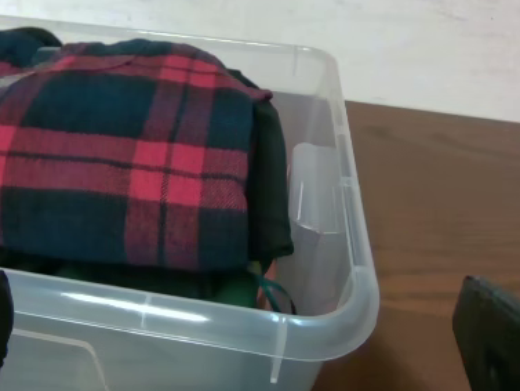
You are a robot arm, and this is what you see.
Question: Give the horizontal offset in the image from the fingertips to the plaid cloth at (x=73, y=159).
Options: 65 millimeters left | 65 millimeters right
Answer: 65 millimeters left

Question: How far ahead of the fingertips, along the approach axis, is the plaid cloth at (x=73, y=159)?
Options: 131 millimeters | 90 millimeters
Answer: 90 millimeters

